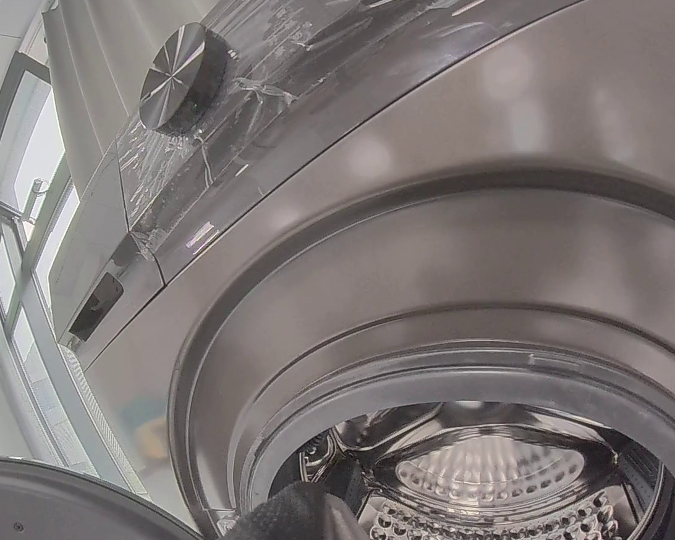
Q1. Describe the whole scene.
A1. A front-loading washing machine is seen from close up and at a tilt, with its door open and its shiny metal drum visible inside. A round dial sits on the control panel, which has clear plastic film on it. A window and a pale curtain are on the left.

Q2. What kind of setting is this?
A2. Indoors, near a window

Q3. Tell me which of the spot at (84, 126) and the spot at (349, 205) is more distant from the lens. Answer in JSON.
A3. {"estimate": "spot at (84, 126)"}

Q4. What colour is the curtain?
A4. Pale grey or off-white

Q5. What's farther from the viewpoint: the spot at (200, 215) or the drum located at (499, 509)? Answer in JSON.
A5. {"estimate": "drum located at (499, 509)"}

